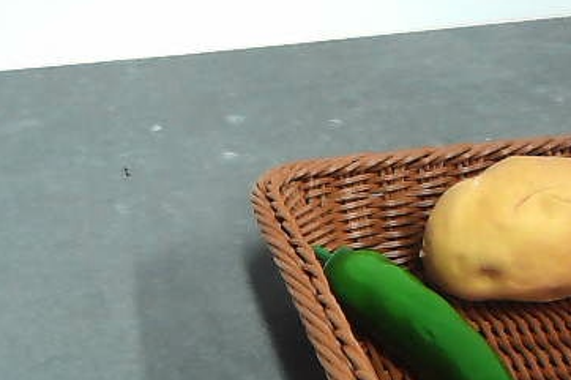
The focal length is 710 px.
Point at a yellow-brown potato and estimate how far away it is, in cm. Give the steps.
Pixel: (532, 227)
Edges: (530, 156), (530, 301)
Size in pixels = 301 - 156 = 145 px
Actual size ≈ 6.4 cm
Depth = focal length · actual size / size in pixels = 710 · 6.4 / 145 = 31.3 cm
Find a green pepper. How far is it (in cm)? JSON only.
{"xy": [447, 368], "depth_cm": 26.3}
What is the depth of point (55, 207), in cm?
45.4
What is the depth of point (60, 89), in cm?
64.5
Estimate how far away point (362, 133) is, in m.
0.522
